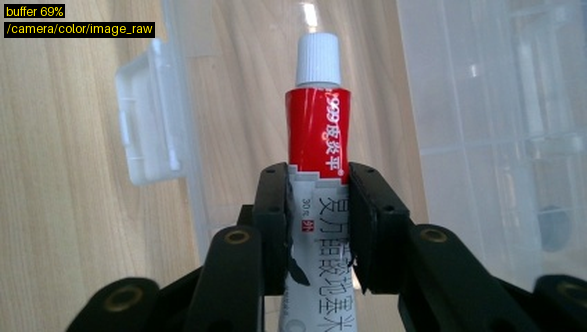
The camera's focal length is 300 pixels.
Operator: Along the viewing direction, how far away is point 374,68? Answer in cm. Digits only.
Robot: 26.8
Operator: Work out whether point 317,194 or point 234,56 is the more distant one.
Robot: point 234,56
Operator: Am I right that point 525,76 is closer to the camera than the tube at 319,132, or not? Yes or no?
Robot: no
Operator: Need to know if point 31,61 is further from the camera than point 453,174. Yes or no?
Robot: no
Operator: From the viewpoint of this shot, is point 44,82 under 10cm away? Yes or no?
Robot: no
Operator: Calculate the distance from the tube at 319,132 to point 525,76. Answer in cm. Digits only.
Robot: 32.3
